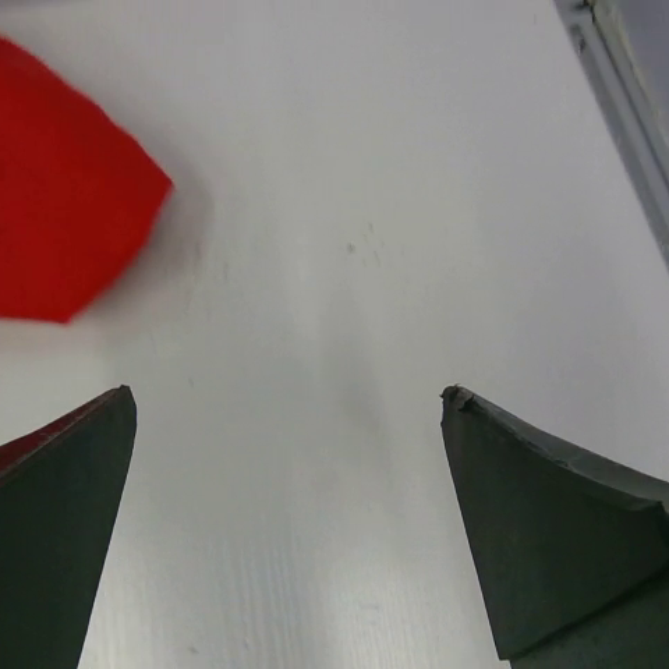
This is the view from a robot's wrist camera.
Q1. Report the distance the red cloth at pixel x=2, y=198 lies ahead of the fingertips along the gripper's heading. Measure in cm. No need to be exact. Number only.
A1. 15

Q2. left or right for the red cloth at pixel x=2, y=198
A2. left

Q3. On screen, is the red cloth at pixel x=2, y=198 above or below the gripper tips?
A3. above

